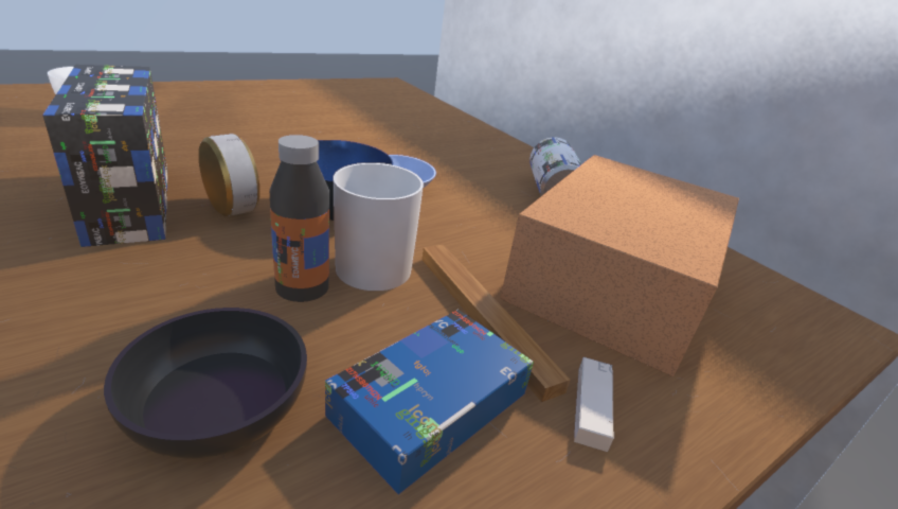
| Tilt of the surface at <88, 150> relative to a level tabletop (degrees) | 90 degrees |
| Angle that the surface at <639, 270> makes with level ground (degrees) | 90 degrees |
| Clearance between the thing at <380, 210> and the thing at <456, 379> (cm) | 9 cm |
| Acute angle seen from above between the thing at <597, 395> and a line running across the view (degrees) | 75 degrees |
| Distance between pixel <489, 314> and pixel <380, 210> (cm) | 13 cm |
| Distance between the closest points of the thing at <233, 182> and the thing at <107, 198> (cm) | 4 cm |
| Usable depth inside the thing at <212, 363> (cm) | 3 cm |
